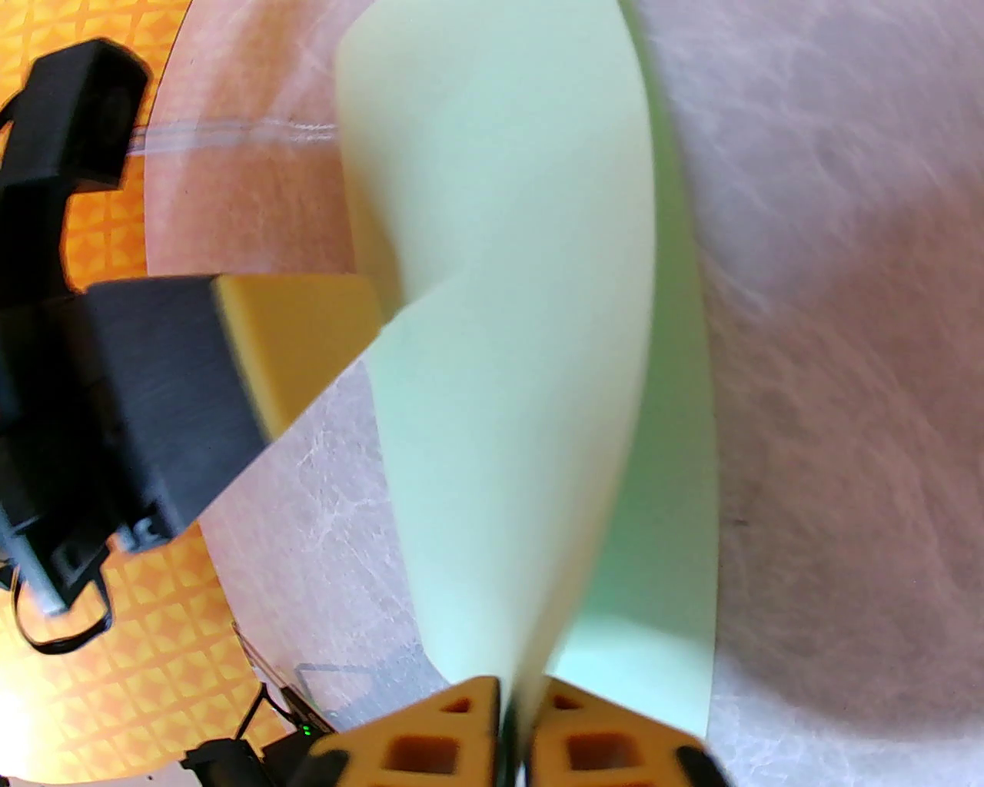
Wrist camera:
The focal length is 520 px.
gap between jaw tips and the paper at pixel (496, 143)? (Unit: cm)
10.7
